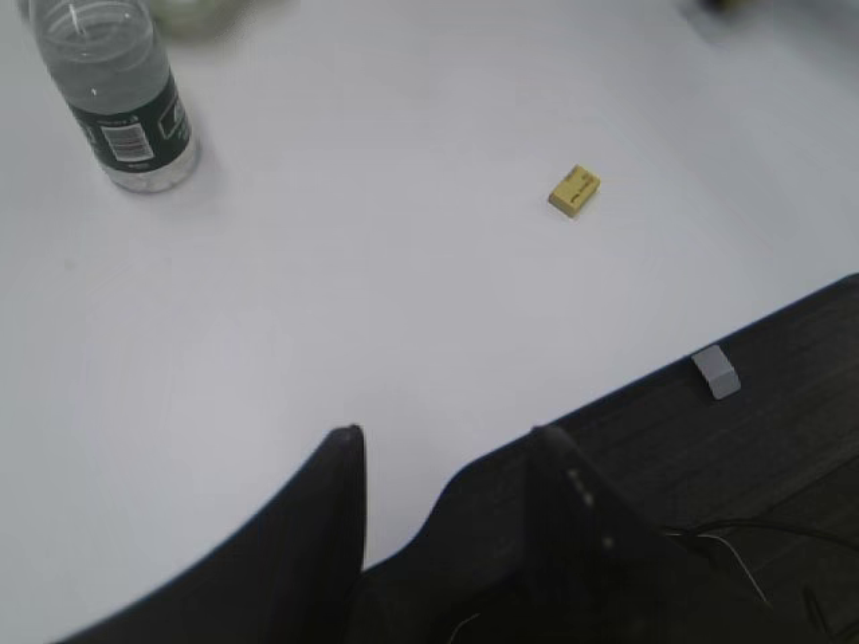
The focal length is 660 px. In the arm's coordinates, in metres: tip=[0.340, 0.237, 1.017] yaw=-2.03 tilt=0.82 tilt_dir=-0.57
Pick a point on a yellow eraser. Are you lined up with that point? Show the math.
Yellow eraser: at (580, 184)
Where the gripper would land if lowered straight down: (381, 563)
Offset right in the image ≈ 0.125 m
Offset up in the image ≈ 0.240 m
Image right, in the arm's axes = (cos(yaw), sin(yaw)) = (cos(-2.03), sin(-2.03)) = (-0.443, -0.896)
Image up, in the arm's axes = (-sin(yaw), cos(yaw)) = (0.896, -0.443)
Move = offset right × image right + offset up × image up = 0.125 × (-0.443, -0.896) + 0.240 × (0.896, -0.443) = (0.160, -0.218) m
Goal = tip + move = (0.340, 0.237) + (0.160, -0.218) = (0.500, 0.019) m
Length of the move = √(0.160² + (-0.218)²) = 0.270 m
Lined up (within 0.02 m)? 0.270 ≥ 0.02, so no
